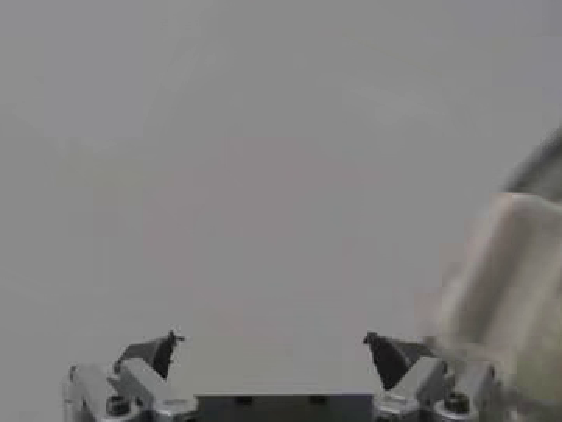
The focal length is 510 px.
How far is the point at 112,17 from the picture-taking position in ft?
1.75

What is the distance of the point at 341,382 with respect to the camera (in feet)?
1.84

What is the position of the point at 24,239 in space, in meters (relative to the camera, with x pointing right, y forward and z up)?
(-0.263, 0.505, -0.029)

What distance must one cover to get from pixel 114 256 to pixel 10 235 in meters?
0.11

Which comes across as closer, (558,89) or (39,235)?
(39,235)

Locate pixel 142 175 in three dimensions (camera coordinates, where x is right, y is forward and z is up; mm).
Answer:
(-146, 531, 37)

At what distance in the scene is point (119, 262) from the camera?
20.58 inches

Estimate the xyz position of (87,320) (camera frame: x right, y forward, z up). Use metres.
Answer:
(-0.201, 0.514, -0.113)

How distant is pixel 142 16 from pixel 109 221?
8.69 inches

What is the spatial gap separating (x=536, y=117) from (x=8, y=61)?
0.58 m

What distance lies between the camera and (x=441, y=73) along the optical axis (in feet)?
1.95

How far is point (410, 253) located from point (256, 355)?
204mm

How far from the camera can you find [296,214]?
1.833ft

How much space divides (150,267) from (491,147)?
0.40 meters

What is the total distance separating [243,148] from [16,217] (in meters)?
0.25

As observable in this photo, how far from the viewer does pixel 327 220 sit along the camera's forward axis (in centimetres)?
56.4

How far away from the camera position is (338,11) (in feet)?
1.90

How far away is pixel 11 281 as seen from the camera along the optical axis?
0.50 meters

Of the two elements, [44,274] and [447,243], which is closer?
[44,274]

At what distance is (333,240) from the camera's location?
0.56 meters
